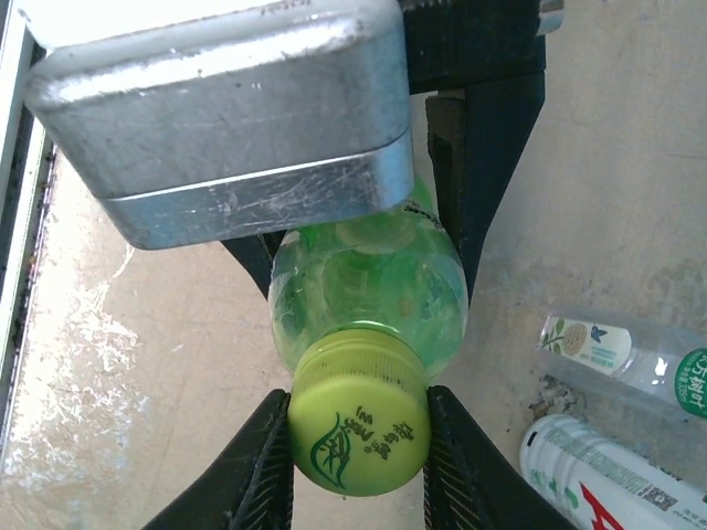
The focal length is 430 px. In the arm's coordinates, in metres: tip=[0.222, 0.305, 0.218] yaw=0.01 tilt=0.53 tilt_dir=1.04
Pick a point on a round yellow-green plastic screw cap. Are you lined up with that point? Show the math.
Round yellow-green plastic screw cap: pixel (357, 414)
Going straight down, the gripper lands at: (360, 409)
Gap right in the picture: about -0.005 m
Gap up in the picture: about 0.005 m
Picture right, in the arm's axes = (cos(yaw), sin(yaw)) = (cos(0.01), sin(0.01)) = (1.000, 0.010)
Picture up, in the arm's axes = (-sin(yaw), cos(yaw)) = (-0.010, 1.000)
Move = gap right * picture right + gap up * picture up = -0.005 * (1.000, 0.010) + 0.005 * (-0.010, 1.000) = (-0.005, 0.005) m
Target = tip + move = (0.222, 0.305) + (-0.005, 0.005) = (0.217, 0.310) m
Length of the move = sqrt((-0.005)^2 + 0.005^2) = 0.007 m
Lined up (within 0.02 m)? 0.007 < 0.02, so yes
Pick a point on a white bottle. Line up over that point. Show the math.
White bottle: pixel (639, 361)
Going straight down, the gripper lands at: (360, 409)
Gap right in the picture: about 0.211 m
Gap up in the picture: about -0.035 m, ignoring height (the point only appears above the landing spot because of the viewpoint)
Picture right, in the arm's axes = (cos(yaw), sin(yaw)) = (cos(0.01), sin(0.01)) = (1.000, 0.010)
Picture up, in the arm's axes = (-sin(yaw), cos(yaw)) = (-0.010, 1.000)
Move = gap right * picture right + gap up * picture up = 0.211 * (1.000, 0.010) + (-0.035) * (-0.010, 1.000) = (0.211, -0.033) m
Target = tip + move = (0.222, 0.305) + (0.211, -0.033) = (0.433, 0.272) m
Length of the move = sqrt(0.211^2 + (-0.033)^2) = 0.214 m
Lined up before moving (within 0.02 m)? 0.214 >= 0.02, so no
